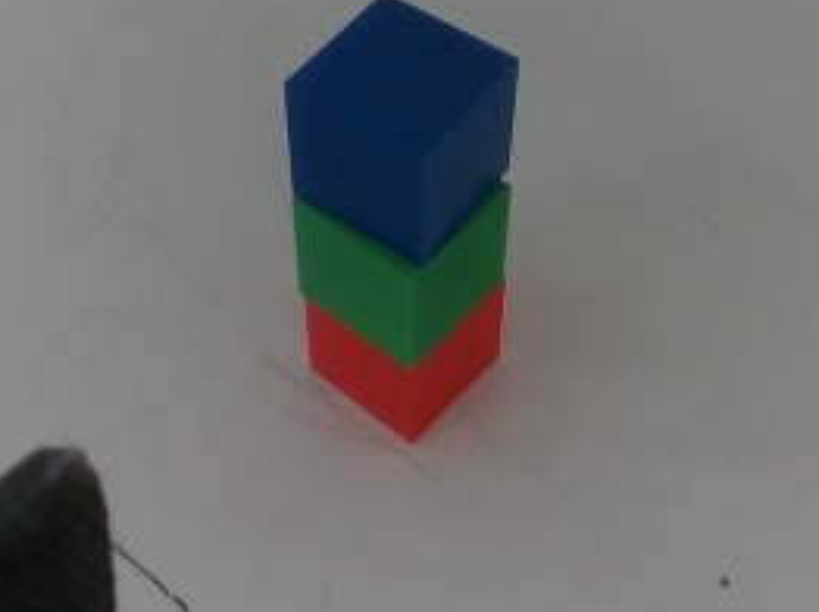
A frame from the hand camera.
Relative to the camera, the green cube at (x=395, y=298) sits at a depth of 45 centimeters.
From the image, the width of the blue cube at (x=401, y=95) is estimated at 7 centimeters.
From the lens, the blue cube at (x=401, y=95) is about 41 centimeters away.
